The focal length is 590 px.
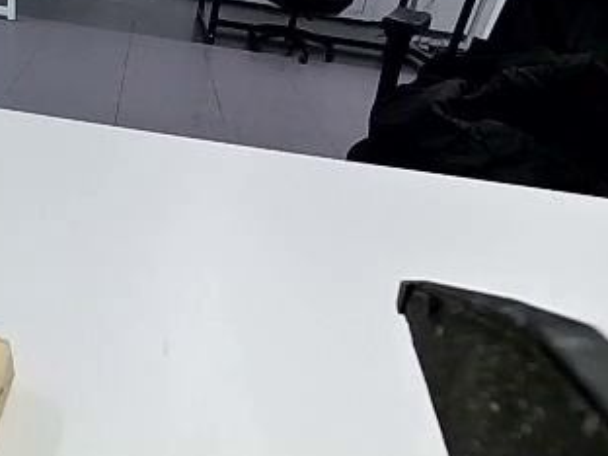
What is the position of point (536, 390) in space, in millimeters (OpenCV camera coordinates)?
(25, 18, 72)

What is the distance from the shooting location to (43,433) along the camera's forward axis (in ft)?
0.501

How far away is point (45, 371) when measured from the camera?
0.171 metres

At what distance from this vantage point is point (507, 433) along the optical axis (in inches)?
2.99

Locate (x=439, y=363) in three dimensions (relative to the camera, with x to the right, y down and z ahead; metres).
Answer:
(0.019, 0.020, 0.093)

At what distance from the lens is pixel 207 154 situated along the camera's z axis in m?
0.339

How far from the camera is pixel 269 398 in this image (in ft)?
0.627

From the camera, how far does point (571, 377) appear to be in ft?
0.223

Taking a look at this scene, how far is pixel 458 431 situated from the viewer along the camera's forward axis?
86 millimetres

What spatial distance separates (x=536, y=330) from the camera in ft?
0.245

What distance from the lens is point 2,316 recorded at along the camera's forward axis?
18.7cm

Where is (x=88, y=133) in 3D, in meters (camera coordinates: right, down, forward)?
(-0.123, -0.055, 0.325)
